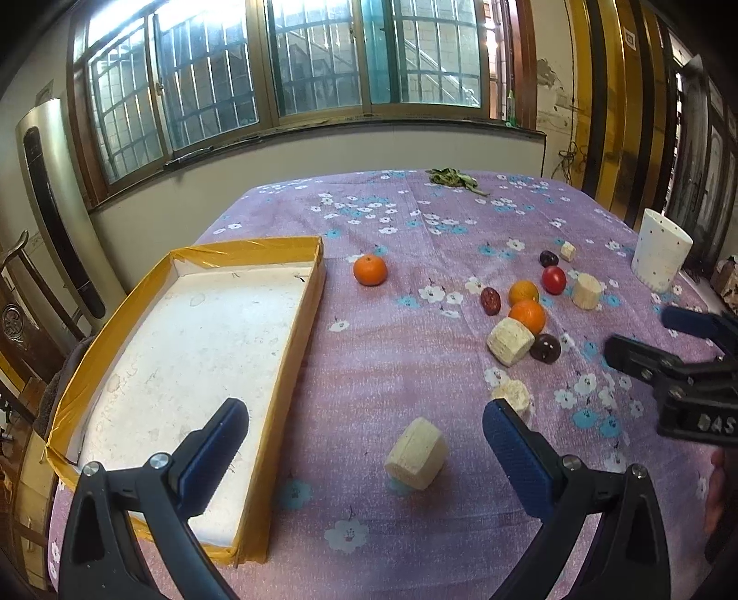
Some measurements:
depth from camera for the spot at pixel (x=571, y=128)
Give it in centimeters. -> 94.3
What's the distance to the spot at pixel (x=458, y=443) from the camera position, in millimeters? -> 168
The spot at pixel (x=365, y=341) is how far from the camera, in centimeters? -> 24.2
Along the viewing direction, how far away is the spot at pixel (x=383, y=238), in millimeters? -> 380
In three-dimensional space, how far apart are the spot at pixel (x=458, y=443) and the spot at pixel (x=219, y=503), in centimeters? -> 16.6
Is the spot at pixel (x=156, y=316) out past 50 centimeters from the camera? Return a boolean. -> false
